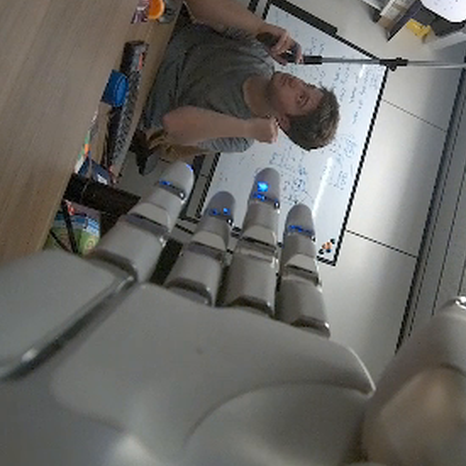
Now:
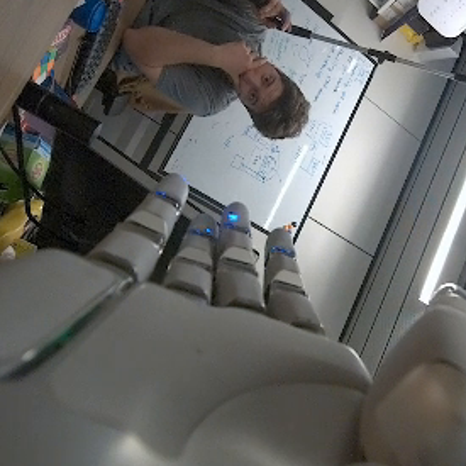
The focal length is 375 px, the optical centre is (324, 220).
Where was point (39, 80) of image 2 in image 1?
[79, 166]
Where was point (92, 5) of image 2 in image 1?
[115, 82]
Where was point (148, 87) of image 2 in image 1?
[175, 137]
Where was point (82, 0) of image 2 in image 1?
[107, 82]
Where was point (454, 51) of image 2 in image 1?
out of view
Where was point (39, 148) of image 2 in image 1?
[88, 227]
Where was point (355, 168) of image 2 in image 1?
[383, 172]
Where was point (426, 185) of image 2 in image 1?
[459, 175]
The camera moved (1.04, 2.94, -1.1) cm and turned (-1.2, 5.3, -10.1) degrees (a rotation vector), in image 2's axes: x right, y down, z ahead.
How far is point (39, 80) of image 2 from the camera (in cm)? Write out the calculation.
In image 1: (79, 166)
Lens distortion: small, but non-square pixels can throw off triangulation
Estimated depth ≈ 56.8 cm
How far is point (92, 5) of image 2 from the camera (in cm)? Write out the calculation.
In image 1: (115, 82)
Lens distortion: small, but non-square pixels can throw off triangulation
Estimated depth ≈ 67.8 cm
